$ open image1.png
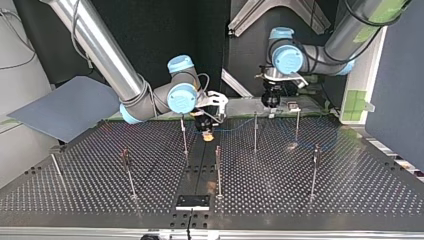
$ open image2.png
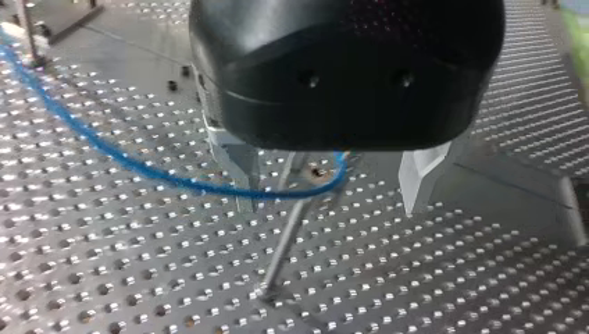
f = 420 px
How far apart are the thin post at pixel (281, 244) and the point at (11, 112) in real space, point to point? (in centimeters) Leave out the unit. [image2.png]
26.2
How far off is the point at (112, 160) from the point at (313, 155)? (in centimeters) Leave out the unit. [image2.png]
17.1
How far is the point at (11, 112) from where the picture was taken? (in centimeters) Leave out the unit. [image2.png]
35.0
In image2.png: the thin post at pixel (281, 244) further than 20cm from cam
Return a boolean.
true
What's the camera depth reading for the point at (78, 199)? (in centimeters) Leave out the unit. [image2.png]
30.8
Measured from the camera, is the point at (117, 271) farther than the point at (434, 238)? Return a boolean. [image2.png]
false
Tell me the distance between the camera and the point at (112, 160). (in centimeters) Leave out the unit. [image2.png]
34.3
